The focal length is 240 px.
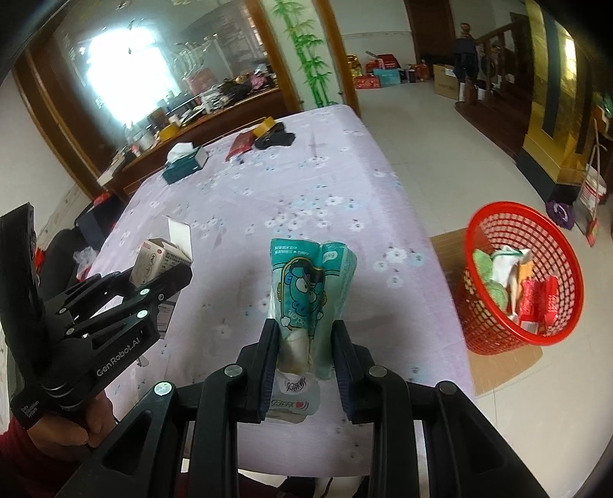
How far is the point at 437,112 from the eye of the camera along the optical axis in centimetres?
194.3

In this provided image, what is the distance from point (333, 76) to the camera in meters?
0.810

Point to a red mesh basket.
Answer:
(494,318)

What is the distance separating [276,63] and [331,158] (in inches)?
24.90

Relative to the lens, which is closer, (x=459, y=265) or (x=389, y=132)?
(x=459, y=265)

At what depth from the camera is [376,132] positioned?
193.9cm

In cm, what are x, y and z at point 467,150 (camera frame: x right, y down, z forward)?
(141.0, -97.5, 145.9)

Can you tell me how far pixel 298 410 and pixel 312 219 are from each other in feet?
0.957

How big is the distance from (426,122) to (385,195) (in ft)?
7.694

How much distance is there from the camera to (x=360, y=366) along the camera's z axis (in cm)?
8.0

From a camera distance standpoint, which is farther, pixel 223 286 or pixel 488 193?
pixel 488 193

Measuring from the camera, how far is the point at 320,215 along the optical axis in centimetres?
35.9

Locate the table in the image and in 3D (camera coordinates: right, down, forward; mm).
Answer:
(307,184), at (9, -148, 418)

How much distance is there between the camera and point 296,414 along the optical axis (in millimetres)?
102

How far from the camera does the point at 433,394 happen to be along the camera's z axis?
0.063 meters

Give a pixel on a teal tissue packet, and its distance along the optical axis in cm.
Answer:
[310,291], 11.5 cm

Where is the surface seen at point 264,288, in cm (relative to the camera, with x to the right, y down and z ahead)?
(-5.1, 3.2, 31.1)

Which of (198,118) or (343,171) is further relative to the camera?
(198,118)

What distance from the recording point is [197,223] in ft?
1.515

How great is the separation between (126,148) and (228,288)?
4.230 ft
